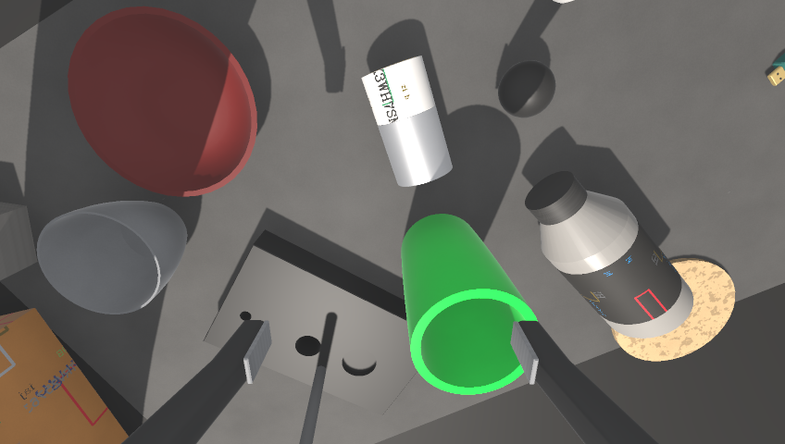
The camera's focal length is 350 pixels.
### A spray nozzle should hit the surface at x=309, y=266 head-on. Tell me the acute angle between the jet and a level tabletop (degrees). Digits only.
1

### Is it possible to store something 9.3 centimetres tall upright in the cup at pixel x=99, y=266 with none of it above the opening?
No.

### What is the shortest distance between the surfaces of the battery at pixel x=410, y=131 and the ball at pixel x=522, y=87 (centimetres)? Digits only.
3.5

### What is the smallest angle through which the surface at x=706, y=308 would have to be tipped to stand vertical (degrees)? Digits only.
90

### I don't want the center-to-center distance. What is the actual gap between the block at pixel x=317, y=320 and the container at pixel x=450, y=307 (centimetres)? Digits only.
1.9

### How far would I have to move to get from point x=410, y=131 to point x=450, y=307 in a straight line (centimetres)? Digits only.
10.8

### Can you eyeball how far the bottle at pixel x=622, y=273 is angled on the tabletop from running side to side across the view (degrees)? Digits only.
45

